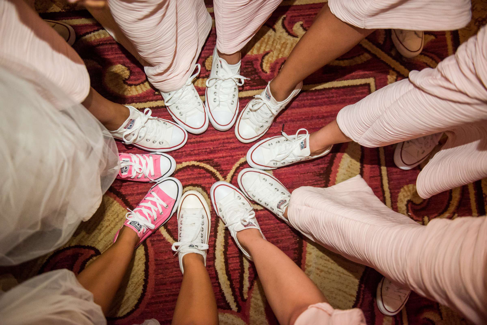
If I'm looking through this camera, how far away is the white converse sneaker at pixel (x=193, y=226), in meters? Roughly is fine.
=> 0.82
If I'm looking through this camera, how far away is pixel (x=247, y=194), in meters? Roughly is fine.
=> 0.86
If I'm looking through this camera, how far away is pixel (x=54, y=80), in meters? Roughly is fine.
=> 0.52
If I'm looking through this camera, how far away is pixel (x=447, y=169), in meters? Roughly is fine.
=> 0.64
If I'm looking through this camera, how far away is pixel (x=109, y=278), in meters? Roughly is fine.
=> 0.65
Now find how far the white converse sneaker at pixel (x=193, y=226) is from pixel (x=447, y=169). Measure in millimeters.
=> 651
